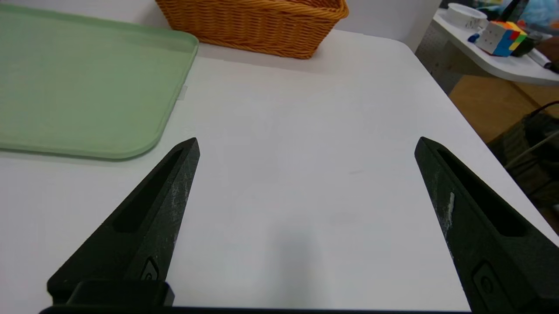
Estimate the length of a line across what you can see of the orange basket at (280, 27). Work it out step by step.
True size ≈ 23.7 cm
Edge pixels: (174, 29), (331, 29)
Size in the image = 331 − 174 = 157 px
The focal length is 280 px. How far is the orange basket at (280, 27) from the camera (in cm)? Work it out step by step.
Depth = focal length × true size / size in the image = 280 × 23.7 / 157 = 42.3 cm
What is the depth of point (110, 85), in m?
0.33
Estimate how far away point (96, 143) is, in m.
0.27
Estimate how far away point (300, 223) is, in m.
0.24
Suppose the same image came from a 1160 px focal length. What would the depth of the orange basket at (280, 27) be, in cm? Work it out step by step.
Depth = focal length × true size / size in the image = 1160 × 23.7 / 157 = 175.1 cm
